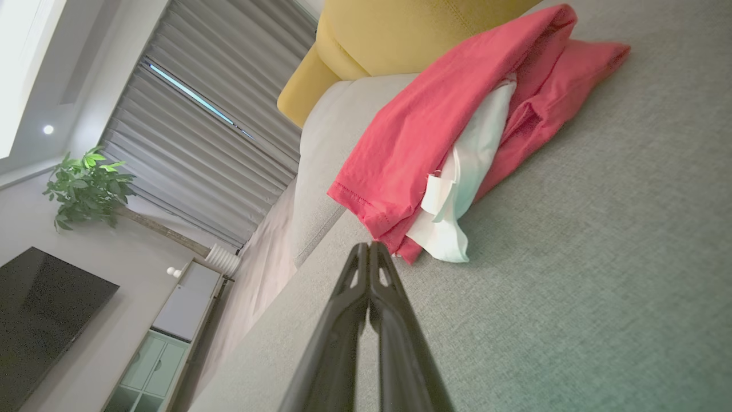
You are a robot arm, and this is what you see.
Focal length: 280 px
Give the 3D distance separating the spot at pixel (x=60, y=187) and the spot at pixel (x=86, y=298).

around 1.20 metres

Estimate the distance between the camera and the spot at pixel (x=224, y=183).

around 3.65 metres

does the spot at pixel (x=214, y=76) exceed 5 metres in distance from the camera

no

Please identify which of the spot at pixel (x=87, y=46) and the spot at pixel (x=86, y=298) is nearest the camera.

the spot at pixel (x=86, y=298)

